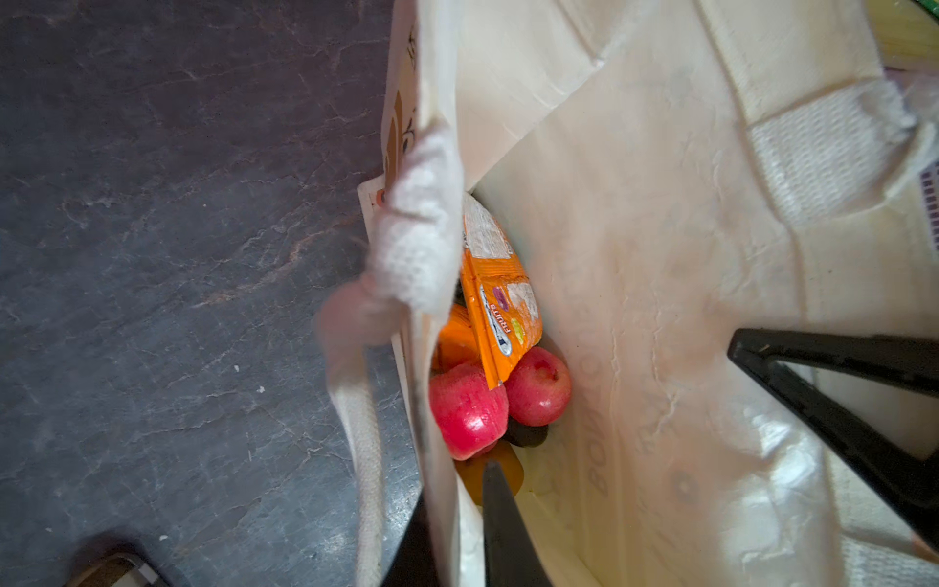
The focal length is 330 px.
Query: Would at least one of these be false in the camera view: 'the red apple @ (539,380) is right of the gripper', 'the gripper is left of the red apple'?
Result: No
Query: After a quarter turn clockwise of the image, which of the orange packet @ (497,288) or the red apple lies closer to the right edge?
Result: The orange packet
